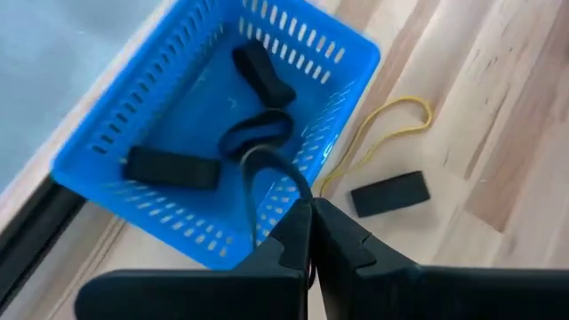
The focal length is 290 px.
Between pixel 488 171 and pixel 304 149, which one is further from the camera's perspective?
pixel 488 171

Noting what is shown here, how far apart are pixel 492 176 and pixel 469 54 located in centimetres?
10.6

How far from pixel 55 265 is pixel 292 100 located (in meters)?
0.19

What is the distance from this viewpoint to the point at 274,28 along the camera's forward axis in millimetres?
192

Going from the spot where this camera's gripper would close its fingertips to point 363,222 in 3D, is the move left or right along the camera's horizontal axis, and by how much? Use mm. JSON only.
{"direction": "right", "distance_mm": 46}

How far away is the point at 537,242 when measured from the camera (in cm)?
22.8

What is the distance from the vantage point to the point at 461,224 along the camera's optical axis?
22.2cm

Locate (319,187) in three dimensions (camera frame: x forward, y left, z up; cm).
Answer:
(21.1, -2.4, -1.8)

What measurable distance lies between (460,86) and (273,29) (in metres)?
0.17

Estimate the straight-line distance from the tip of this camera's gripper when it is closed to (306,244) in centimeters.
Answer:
4.1

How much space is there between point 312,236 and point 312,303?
13.7 cm

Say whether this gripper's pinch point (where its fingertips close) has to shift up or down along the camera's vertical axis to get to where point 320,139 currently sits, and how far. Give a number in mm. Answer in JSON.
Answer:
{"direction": "up", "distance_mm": 33}

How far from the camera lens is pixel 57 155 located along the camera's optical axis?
5.35 inches

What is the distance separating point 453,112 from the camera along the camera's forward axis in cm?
23.6

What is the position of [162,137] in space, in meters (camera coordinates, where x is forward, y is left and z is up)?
(0.196, 0.084, 0.017)

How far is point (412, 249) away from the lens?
214 mm

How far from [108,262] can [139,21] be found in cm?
17.1

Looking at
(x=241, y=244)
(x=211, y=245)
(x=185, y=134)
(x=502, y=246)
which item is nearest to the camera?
(x=211, y=245)

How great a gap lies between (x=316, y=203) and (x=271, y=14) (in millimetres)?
140

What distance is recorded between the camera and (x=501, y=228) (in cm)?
22.6

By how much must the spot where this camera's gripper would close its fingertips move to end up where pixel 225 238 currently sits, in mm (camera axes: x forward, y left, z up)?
(64, 47, -27)

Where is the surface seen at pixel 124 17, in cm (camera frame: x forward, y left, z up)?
(21.0, 11.9, 10.7)

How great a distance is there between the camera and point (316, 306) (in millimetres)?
198

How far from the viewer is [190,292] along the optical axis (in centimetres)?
3.5

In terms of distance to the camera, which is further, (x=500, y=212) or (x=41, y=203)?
(x=500, y=212)

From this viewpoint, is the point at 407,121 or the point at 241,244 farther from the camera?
the point at 407,121

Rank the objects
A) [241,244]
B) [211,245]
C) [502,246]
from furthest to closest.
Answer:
[502,246] → [241,244] → [211,245]
